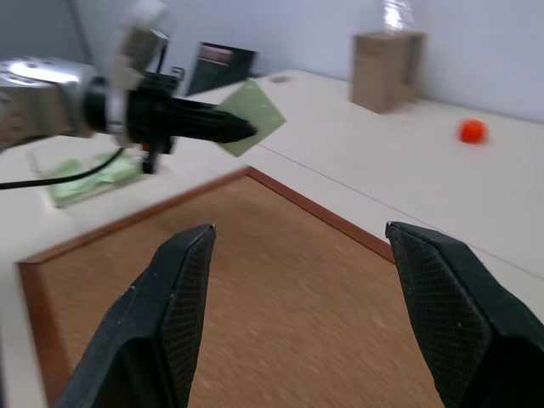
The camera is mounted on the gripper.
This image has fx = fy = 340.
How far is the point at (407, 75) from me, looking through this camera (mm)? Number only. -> 652
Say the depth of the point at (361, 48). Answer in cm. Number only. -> 62.5
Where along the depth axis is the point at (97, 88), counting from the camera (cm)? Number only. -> 27.1
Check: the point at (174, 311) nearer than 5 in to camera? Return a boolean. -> True
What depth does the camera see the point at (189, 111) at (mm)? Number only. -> 268
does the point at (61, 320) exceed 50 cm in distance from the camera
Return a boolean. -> False
